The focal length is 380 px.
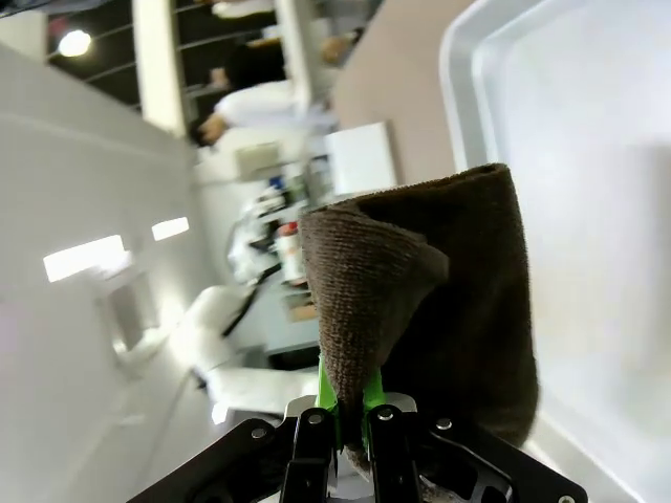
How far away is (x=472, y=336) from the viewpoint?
136 mm

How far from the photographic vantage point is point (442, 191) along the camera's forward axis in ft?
0.419

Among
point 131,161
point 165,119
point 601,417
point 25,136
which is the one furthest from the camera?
point 165,119

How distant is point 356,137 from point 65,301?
235.6 centimetres

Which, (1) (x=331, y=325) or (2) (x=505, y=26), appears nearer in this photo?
(1) (x=331, y=325)

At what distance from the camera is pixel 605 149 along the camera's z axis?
17.7 centimetres

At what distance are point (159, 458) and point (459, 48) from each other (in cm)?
333.3

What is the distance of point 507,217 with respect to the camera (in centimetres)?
12.9

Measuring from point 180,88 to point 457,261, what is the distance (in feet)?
21.485

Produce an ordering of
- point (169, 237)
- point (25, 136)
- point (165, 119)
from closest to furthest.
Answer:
point (25, 136), point (169, 237), point (165, 119)

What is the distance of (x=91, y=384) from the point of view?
2092mm

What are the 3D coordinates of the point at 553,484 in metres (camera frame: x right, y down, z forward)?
(0.050, 0.052, 0.067)

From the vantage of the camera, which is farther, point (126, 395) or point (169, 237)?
point (169, 237)

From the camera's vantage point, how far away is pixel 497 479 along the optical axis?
7.7 centimetres

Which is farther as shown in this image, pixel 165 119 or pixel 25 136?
pixel 165 119

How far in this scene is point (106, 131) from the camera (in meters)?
3.133

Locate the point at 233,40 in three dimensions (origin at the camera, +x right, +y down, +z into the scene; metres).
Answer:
(-1.711, -3.657, 5.511)

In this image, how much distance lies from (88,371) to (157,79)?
493.4 cm

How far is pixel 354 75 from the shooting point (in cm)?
71.7

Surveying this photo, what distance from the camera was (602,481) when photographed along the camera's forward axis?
0.191 meters

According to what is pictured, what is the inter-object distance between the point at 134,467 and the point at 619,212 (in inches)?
118.16

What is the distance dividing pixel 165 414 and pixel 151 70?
5148 millimetres

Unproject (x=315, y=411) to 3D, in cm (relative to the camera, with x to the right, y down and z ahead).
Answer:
(-0.6, 4.6, 11.0)
